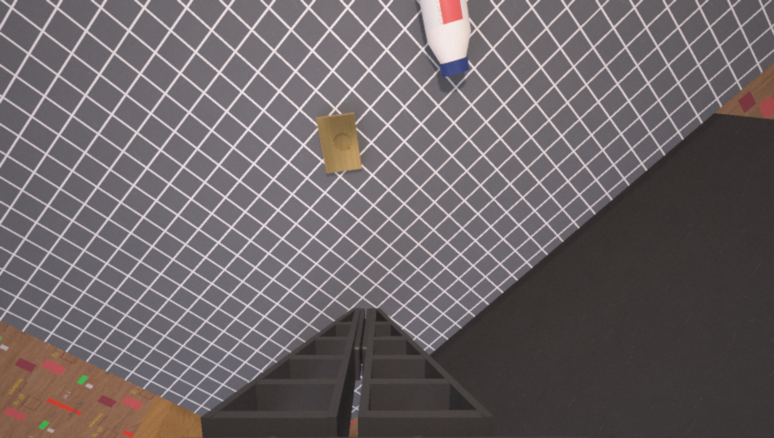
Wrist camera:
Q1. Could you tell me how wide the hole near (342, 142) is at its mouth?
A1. 2.1 centimetres

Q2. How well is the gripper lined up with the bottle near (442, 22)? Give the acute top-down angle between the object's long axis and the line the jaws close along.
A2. 75 degrees

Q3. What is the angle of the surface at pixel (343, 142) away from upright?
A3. 90 degrees

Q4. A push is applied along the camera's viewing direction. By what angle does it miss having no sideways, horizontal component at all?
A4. 23 degrees

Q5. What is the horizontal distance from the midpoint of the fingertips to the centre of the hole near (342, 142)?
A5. 4.1 centimetres

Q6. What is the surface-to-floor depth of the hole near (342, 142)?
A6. 0.6 centimetres

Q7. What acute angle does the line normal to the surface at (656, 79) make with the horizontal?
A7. 90 degrees

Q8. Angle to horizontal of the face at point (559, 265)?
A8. 90 degrees

